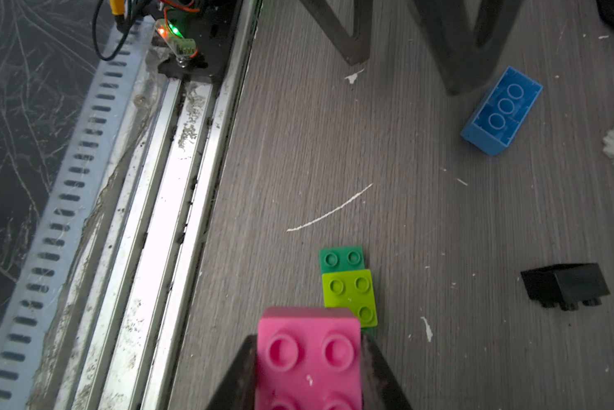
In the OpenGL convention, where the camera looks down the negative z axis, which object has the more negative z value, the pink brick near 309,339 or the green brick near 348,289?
the green brick
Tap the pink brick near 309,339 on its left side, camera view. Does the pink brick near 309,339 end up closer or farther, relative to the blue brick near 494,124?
closer
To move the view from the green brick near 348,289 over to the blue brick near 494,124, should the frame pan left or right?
right
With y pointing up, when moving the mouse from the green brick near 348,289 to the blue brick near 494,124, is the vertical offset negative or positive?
positive
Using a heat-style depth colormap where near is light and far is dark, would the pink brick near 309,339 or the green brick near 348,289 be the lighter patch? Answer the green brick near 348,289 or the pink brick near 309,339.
the pink brick
